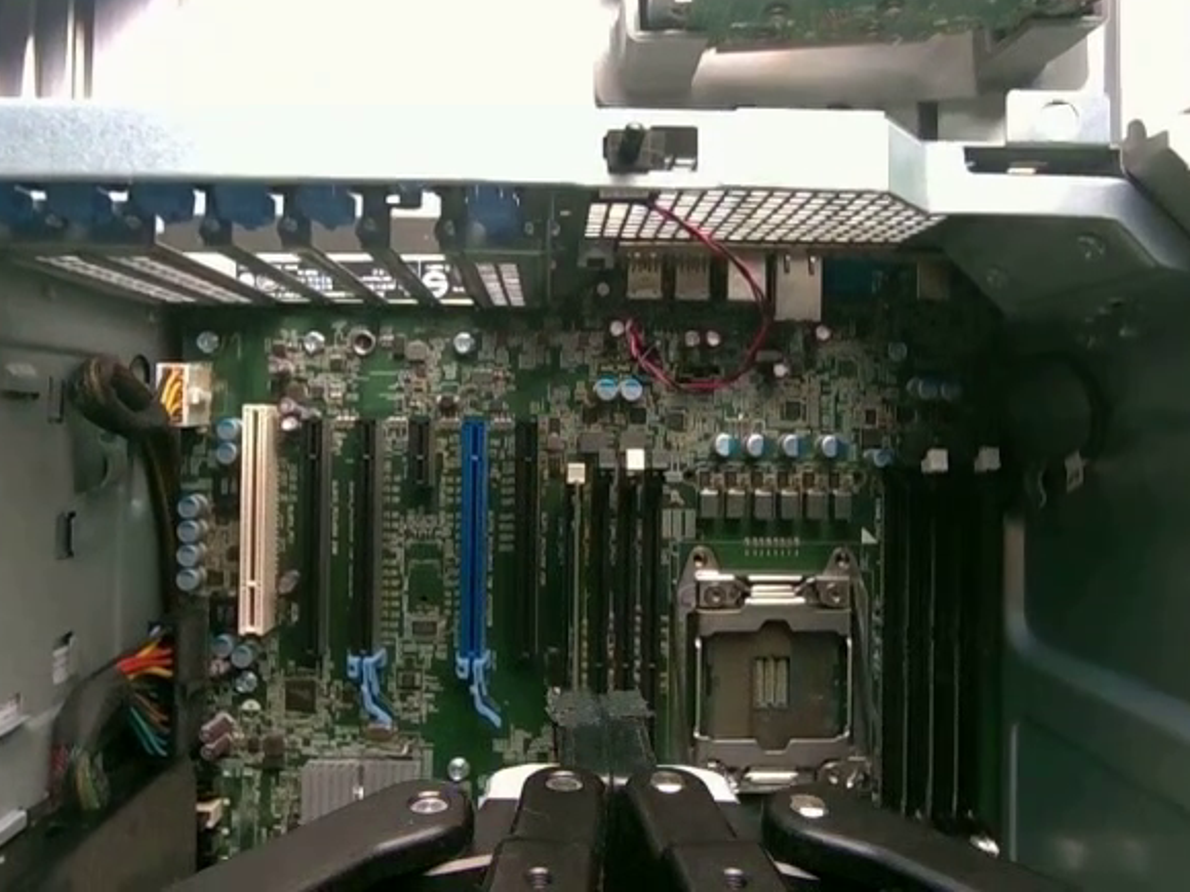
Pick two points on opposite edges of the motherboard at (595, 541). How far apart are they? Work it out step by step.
True size ≈ 27.4 cm
Edges: (181, 586), (883, 510)
Size in pixels = √((883 - 181)² + (586 - 510)²) = 706 px
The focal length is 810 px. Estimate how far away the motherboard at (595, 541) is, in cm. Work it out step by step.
Distance = focal length × true size / size in pixels = 810 × 27.4 / 706 = 31.4 cm
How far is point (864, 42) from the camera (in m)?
0.32
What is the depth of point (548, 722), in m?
0.32
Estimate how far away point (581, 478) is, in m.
0.30
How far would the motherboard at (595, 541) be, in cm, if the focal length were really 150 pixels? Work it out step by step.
Distance = focal length × true size / size in pixels = 150 × 27.4 / 706 = 5.8 cm
